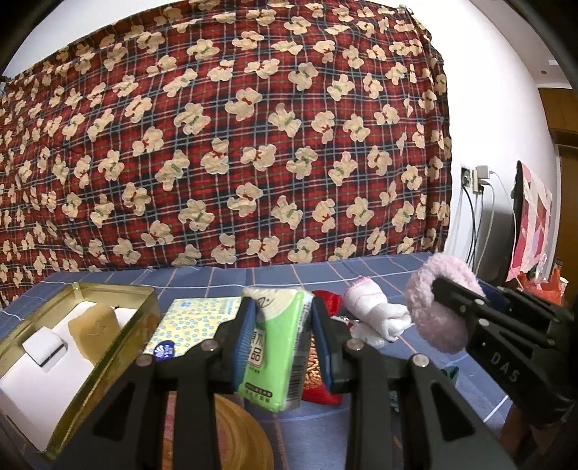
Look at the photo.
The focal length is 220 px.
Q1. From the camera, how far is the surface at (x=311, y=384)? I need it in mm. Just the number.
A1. 166

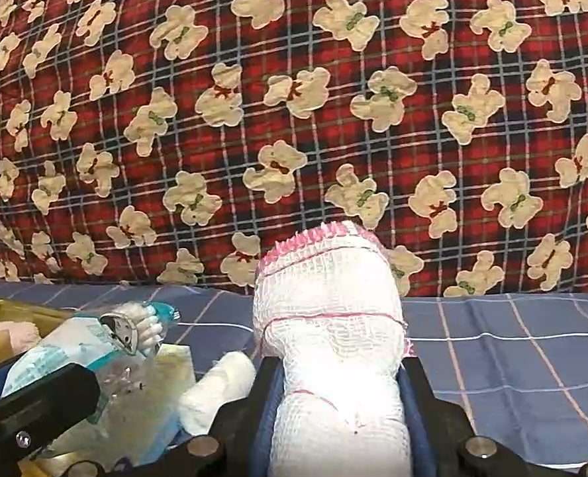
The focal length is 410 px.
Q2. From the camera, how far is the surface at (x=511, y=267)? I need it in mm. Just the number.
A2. 446

